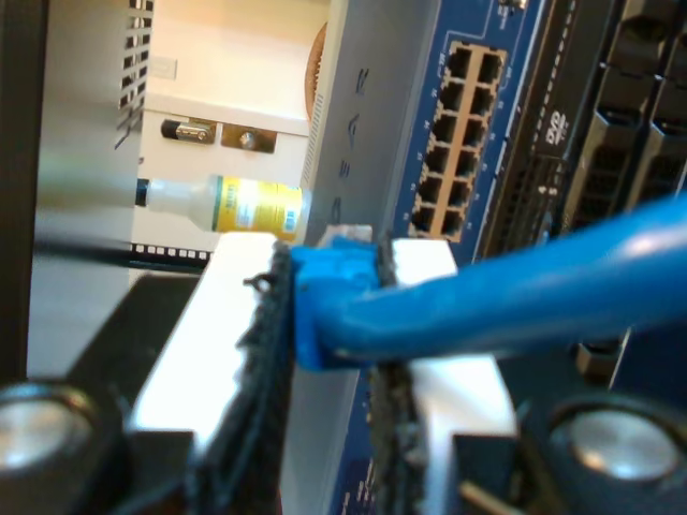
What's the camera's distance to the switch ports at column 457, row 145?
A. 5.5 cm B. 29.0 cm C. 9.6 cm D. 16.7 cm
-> B. 29.0 cm
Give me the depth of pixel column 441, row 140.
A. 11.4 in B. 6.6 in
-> A. 11.4 in
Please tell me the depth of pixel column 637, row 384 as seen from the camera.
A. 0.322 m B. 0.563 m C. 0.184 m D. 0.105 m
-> A. 0.322 m
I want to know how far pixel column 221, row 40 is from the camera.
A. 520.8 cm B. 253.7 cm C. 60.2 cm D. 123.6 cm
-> B. 253.7 cm
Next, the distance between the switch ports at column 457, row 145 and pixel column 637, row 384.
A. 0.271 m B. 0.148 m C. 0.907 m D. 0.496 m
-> B. 0.148 m
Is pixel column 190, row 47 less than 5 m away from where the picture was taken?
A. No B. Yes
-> B. Yes
